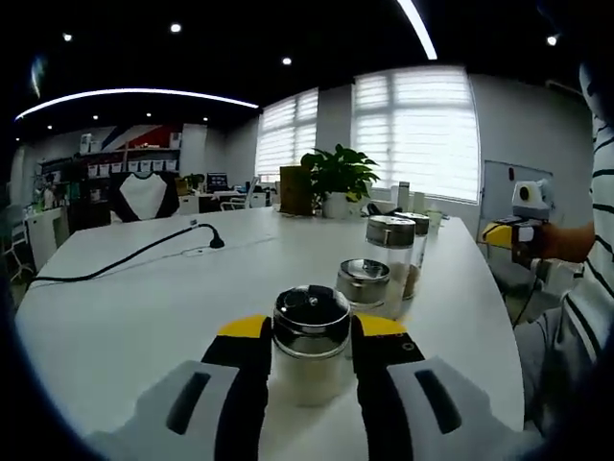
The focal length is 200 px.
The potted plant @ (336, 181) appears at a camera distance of 92.1 centimeters.
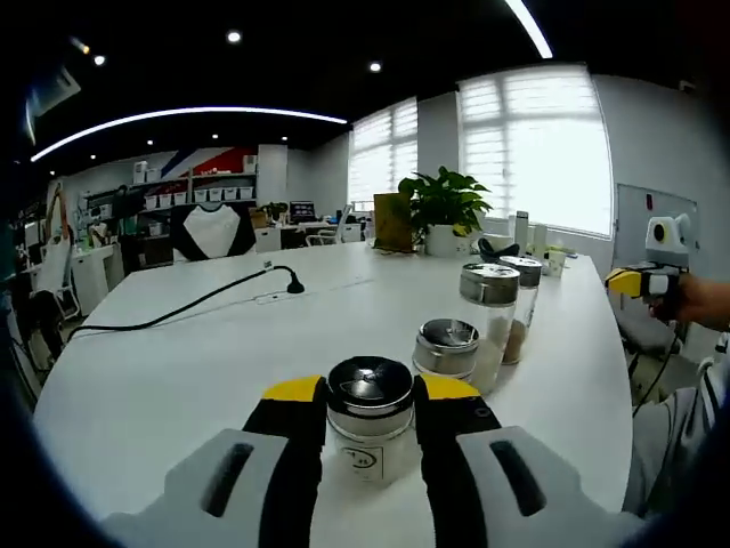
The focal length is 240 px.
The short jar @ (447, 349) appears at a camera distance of 13.8 centimeters.
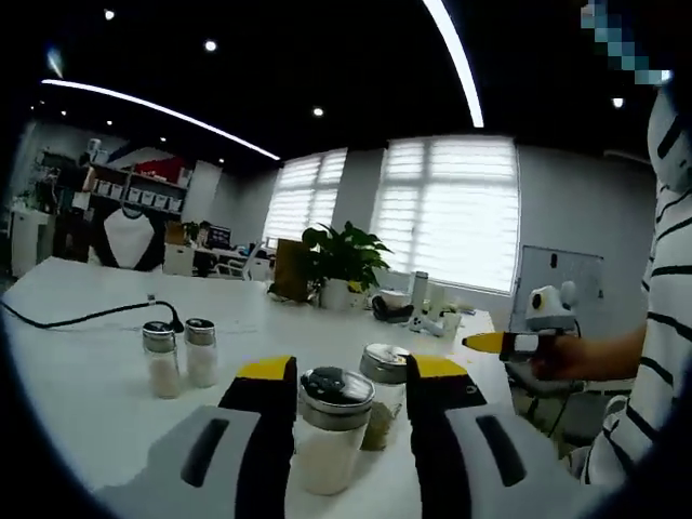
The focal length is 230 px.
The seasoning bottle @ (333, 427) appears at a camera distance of 11.5 centimeters.
